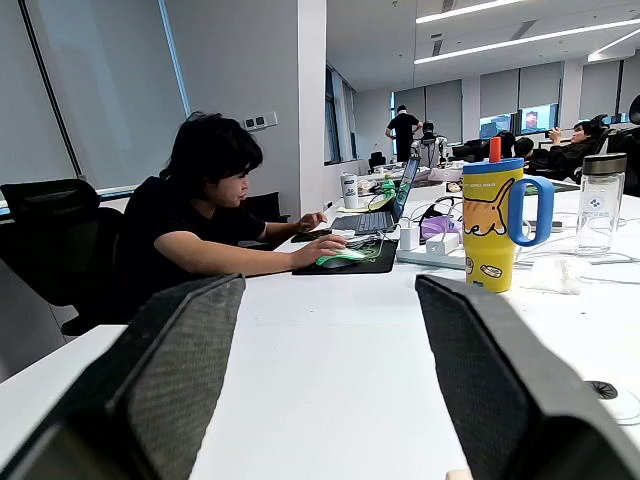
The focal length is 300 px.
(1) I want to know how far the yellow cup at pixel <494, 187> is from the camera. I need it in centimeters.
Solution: 44.8 centimeters
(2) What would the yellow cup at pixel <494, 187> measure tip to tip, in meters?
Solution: 0.208 meters
